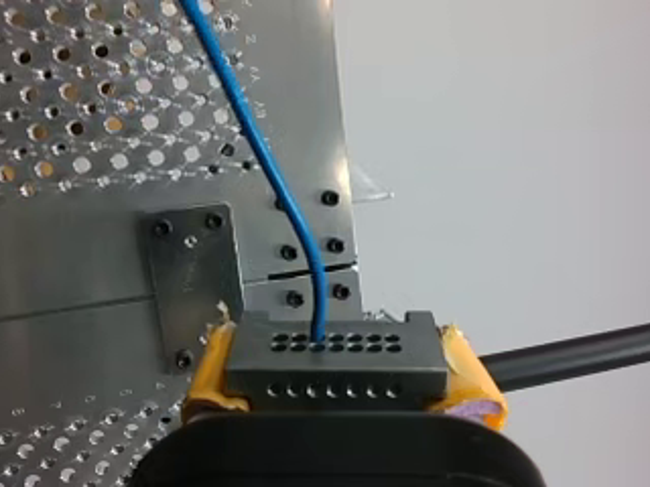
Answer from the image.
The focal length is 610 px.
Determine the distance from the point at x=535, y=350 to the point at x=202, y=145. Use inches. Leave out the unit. 11.6
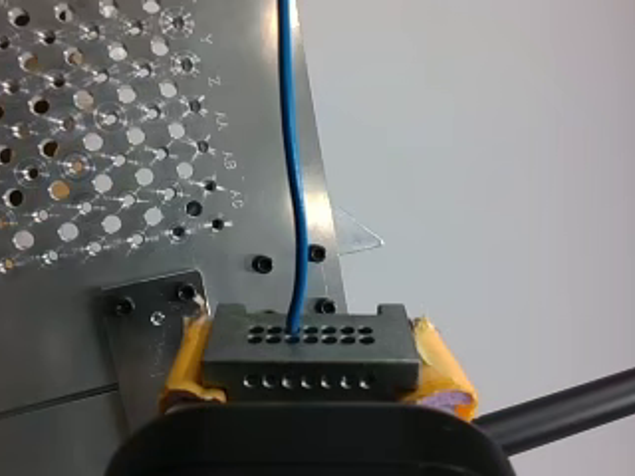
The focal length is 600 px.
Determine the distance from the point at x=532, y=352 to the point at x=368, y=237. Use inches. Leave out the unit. 6.1
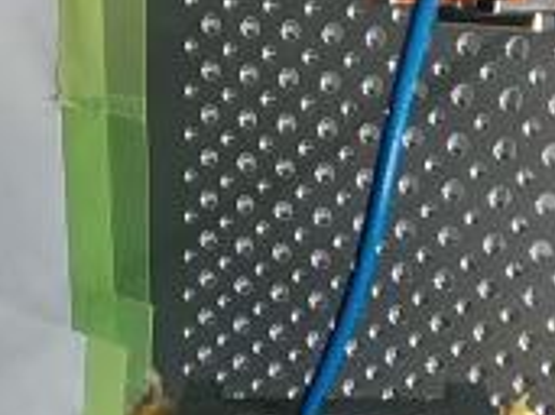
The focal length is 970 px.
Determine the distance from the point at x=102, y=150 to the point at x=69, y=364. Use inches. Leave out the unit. 4.8
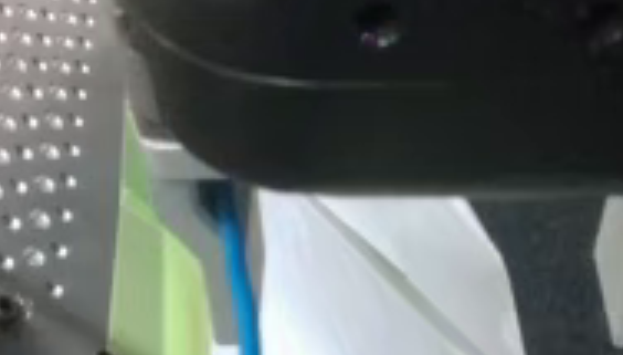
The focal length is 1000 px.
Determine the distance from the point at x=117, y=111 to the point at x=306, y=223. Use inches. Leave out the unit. 5.4
